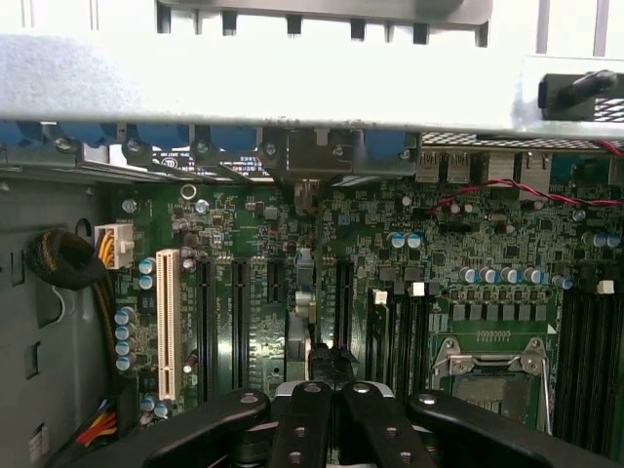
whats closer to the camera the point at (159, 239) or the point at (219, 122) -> The point at (219, 122).
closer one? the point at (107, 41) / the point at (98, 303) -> The point at (107, 41).
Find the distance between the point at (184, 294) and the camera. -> 22.7 centimetres.
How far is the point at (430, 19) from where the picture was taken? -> 23.7 centimetres.
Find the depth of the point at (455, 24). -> 24.0 centimetres.
